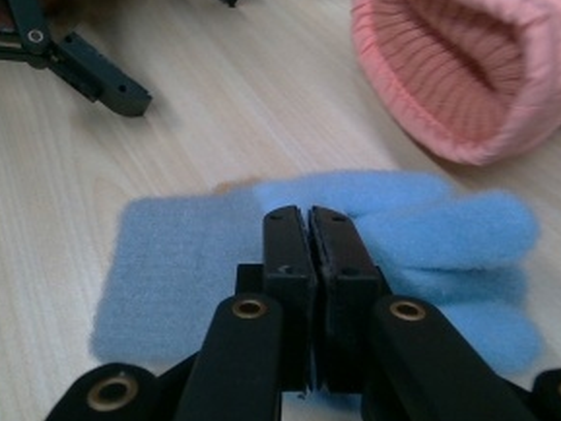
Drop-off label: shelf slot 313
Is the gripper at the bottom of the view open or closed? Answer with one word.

Closed

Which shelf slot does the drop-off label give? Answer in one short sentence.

The label gives shelf slot 313.

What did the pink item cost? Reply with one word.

Unknown

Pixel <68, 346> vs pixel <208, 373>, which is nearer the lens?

Pixel <208, 373>

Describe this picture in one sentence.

A black robot gripper is above a fuzzy blue glove on a light wood-grain surface, with a pink ribbed item at the upper right and part of another black gripper at the upper left.

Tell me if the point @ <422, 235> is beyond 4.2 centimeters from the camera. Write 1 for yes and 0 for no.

1

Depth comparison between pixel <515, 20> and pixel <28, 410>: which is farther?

Pixel <28, 410>

